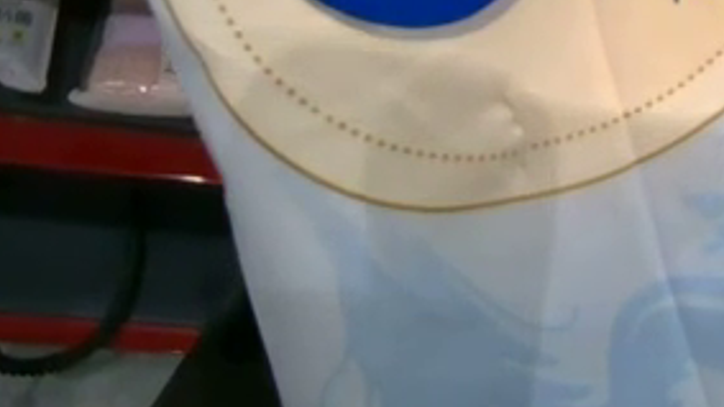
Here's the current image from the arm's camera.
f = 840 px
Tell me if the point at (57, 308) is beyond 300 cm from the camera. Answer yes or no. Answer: No.
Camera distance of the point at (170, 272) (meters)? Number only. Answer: 1.086
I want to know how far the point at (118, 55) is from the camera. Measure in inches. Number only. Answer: 28.6
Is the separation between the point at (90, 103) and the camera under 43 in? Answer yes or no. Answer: Yes.
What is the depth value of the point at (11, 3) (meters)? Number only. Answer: 0.726
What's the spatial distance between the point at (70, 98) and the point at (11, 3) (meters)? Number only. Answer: 0.093
